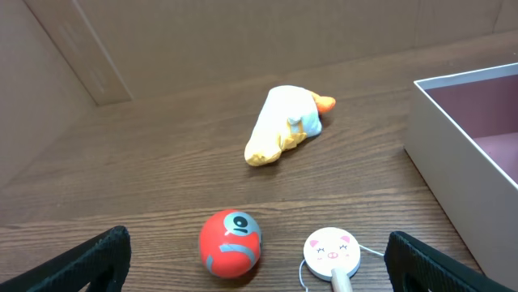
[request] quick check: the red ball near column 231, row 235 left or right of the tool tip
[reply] left
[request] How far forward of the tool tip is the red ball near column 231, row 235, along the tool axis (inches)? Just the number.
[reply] 3.7
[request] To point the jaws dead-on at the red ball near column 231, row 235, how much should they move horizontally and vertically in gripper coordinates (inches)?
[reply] left by 0.9, down by 3.6
